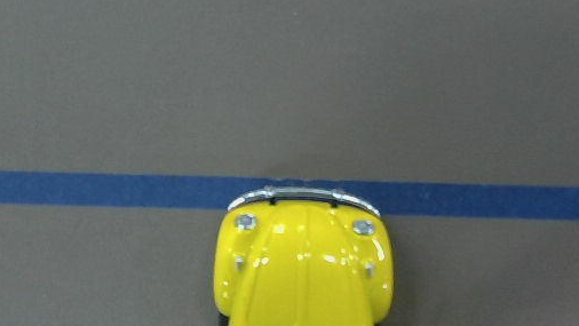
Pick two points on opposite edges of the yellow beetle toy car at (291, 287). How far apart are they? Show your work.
Physical span: about 4.8 cm
Edge pixels: (213, 287), (394, 287)
Apparent span = 394 - 213 = 181 px
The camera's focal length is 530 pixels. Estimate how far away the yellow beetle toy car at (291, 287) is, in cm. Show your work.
Distance from the camera = focal length * physical span / apparent span = 530 * 4.8 / 181 = 14.1 cm
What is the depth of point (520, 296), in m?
0.160
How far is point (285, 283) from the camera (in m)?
0.130
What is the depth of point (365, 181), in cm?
16.1
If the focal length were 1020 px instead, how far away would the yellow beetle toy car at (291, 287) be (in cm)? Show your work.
Distance from the camera = focal length * physical span / apparent span = 1020 * 4.8 / 181 = 27.0 cm
